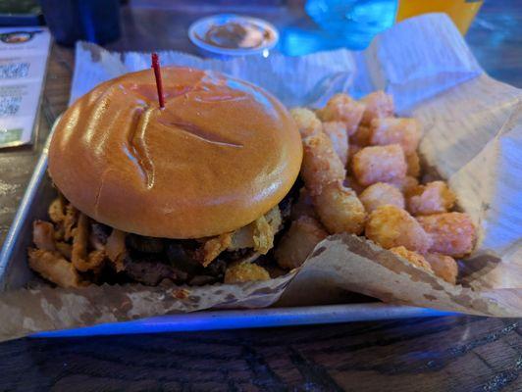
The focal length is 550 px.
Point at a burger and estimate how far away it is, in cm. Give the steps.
Pixel: (166, 180)
Edges: (34, 235), (295, 129)
Size in the image = √((295 − 34)² + (235 − 129)²) = 282 px
True size ≈ 11.9 cm
Distance = focal length × true size / size in the image = 550 × 11.9 / 282 = 23.2 cm
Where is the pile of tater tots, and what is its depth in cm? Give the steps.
Pixel: (373, 187)
Edges: (292, 115), (457, 268)
Size in the image = √((457 − 292)² + (268 − 115)²) = 225 px
True size ≈ 11.4 cm
Distance = focal length × true size / size in the image = 550 × 11.4 / 225 = 27.9 cm
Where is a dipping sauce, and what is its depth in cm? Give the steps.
Pixel: (233, 34)
Edges: (188, 32), (278, 36)
Size in the image = √((278 − 188)² + (36 − 32)²) = 90 px
True size ≈ 7.0 cm
Distance = focal length × true size / size in the image = 550 × 7.0 / 90 = 42.8 cm
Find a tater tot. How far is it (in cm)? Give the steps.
Pixel: (396, 229)
Edges: (368, 218), (431, 243)
Size in the image = √((431 − 368)² + (243 − 218)²) = 68 px
True size ≈ 3.1 cm
Distance = focal length × true size / size in the image = 550 × 3.1 / 68 = 25.1 cm
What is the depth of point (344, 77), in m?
0.377
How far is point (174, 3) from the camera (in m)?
0.519
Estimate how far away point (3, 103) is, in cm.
34.5
